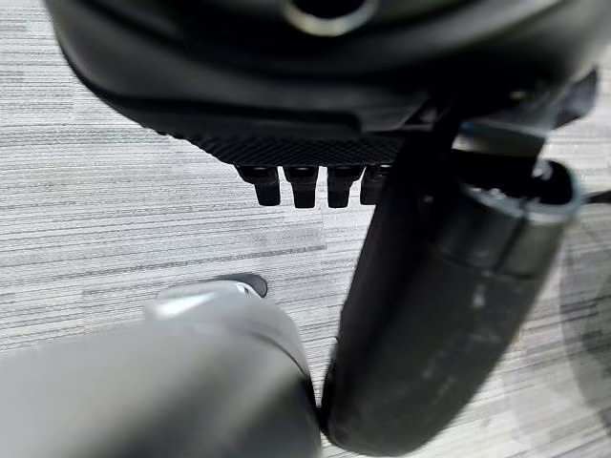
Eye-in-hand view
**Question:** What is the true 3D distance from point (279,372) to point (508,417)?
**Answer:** 79.2 cm

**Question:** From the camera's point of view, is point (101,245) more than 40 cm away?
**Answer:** yes

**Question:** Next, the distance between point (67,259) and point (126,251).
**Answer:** 9.7 cm

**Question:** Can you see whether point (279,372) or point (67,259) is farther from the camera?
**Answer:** point (67,259)

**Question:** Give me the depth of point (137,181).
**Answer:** 57.5 cm

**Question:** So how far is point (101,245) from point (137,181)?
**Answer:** 13.9 cm

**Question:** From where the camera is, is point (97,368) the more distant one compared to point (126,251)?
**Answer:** no

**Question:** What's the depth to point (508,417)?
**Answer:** 67.6 cm

